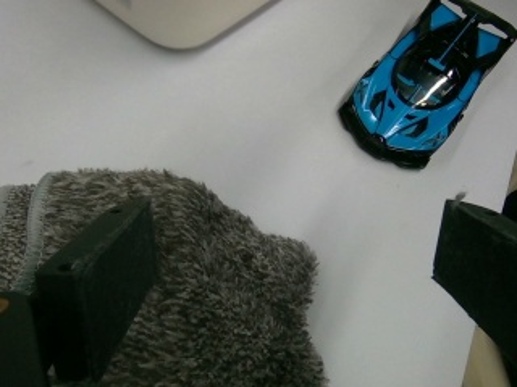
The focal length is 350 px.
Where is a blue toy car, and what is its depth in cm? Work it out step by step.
Position in the image: (404, 107)
Edges: (387, 53), (466, 107)
Size in the image = sqrt((466 - 387)^2 + (107 - 53)^2) = 96 px
Real size ≈ 6.3 cm
Distance = focal length * real size / size in the image = 350 * 6.3 / 96 = 23.0 cm
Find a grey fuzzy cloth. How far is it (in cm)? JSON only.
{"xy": [218, 332], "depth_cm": 11.7}
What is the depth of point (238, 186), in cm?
20.5
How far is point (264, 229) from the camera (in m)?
0.195
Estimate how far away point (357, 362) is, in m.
0.171
